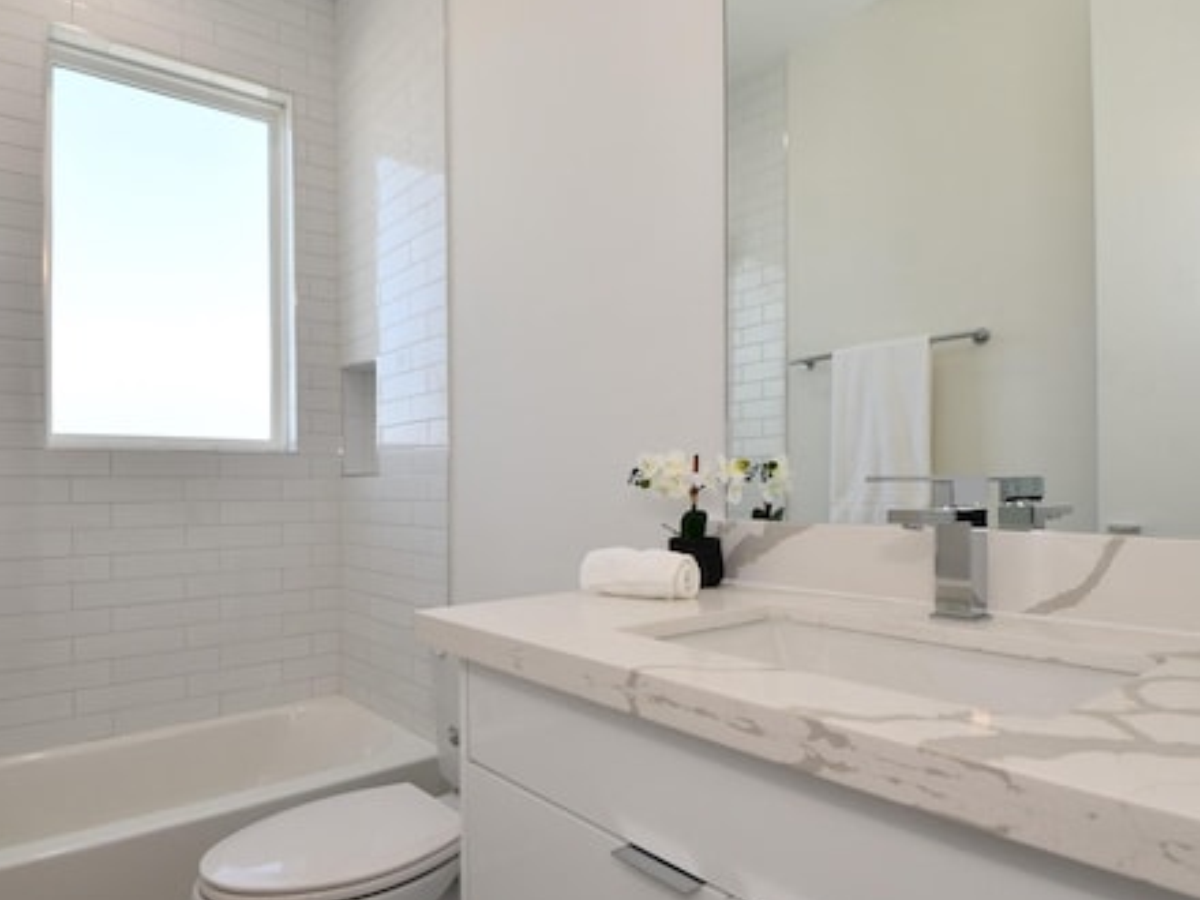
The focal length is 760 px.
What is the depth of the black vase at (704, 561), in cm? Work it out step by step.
Opposite edges: (668, 548), (722, 548)
True size ≈ 9.8 cm
Apparent size = 722 - 668 = 54 px
Distance = focal length * true size / apparent size = 760 * 9.8 / 54 = 137.9 cm
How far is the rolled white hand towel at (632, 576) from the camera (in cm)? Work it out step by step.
Opposite edges: (579, 571), (700, 577)
True size ≈ 19.9 cm
Apparent size = sqrt((700 - 579)^2 + (577 - 571)^2) = 121 px
Distance = focal length * true size / apparent size = 760 * 19.9 / 121 = 125.0 cm
